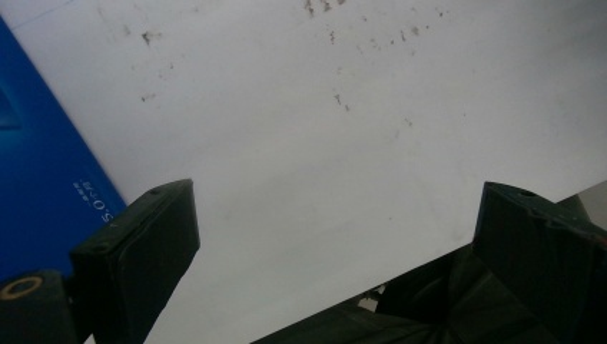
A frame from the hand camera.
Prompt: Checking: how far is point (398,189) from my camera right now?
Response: Roughly 25.7 cm from the viewpoint.

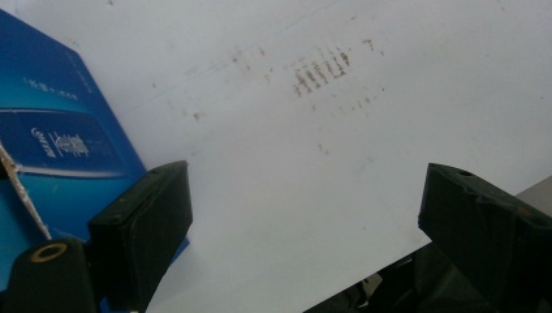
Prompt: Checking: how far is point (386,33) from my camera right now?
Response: Roughly 32.5 cm from the viewpoint.

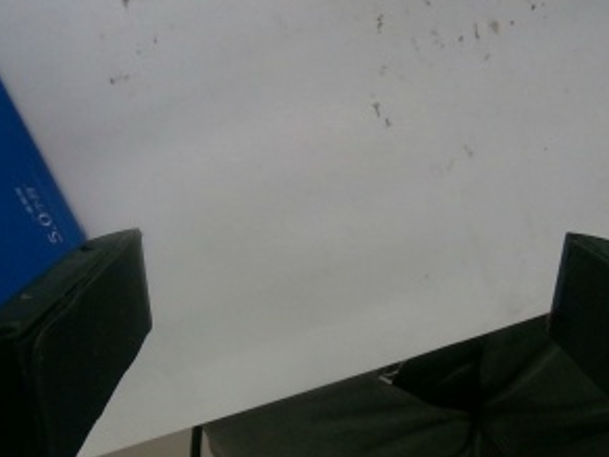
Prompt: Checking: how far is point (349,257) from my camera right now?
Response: Roughly 27.8 cm from the viewpoint.

